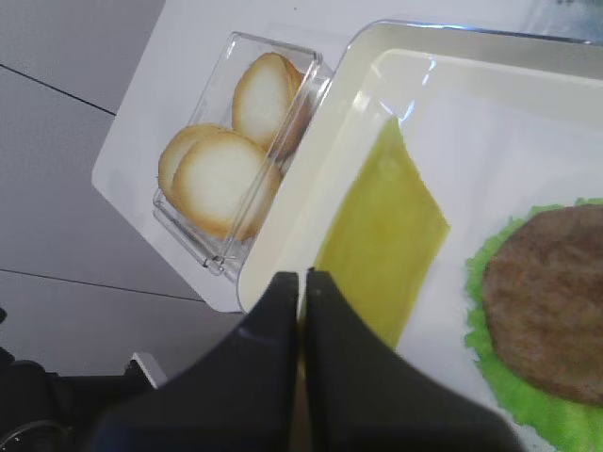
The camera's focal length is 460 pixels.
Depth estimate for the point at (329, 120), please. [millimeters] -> 377 millimeters
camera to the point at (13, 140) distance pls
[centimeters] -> 91.3 centimeters
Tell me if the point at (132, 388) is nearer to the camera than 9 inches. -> no
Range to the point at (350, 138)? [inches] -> 14.8 inches
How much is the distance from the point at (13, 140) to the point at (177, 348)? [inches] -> 29.5 inches
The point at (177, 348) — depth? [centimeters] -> 138.5 centimeters
